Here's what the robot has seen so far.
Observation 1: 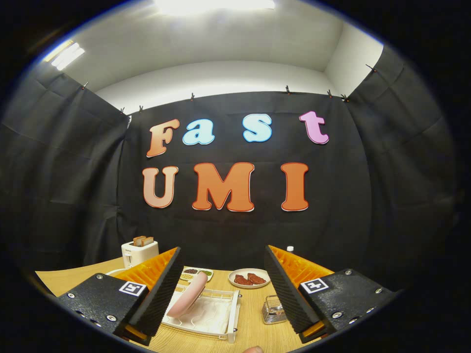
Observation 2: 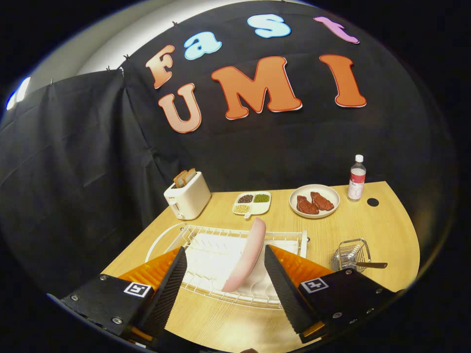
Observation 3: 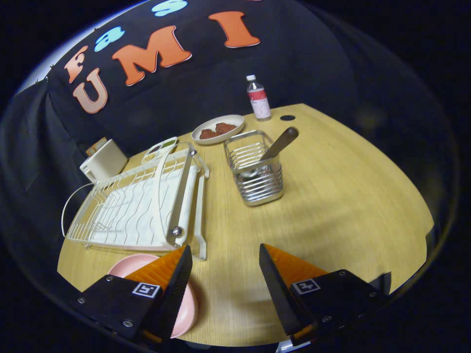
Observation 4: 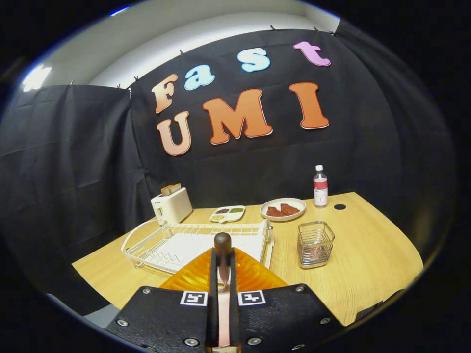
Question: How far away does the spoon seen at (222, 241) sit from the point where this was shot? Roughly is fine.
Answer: 11cm

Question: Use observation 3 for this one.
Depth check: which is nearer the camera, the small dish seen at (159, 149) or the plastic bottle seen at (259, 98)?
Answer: the plastic bottle

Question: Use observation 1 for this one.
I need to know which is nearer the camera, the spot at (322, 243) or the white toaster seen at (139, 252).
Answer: the white toaster seen at (139, 252)

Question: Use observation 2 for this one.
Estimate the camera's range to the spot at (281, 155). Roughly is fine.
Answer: 71cm

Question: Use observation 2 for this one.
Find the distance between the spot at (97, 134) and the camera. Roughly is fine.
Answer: 68cm

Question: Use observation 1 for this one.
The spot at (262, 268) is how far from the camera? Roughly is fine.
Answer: 73cm

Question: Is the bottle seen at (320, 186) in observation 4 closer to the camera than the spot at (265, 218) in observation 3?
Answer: no

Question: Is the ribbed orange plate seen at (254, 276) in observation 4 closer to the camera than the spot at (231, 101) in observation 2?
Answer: yes

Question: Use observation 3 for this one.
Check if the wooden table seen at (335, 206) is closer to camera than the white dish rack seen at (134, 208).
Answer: yes

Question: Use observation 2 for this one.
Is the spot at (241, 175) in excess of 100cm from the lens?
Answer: no

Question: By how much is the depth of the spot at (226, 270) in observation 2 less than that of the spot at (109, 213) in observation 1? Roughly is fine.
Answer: 46cm

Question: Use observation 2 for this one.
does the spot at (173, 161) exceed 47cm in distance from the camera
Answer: yes

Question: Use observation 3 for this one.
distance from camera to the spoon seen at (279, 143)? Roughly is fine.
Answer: 18cm

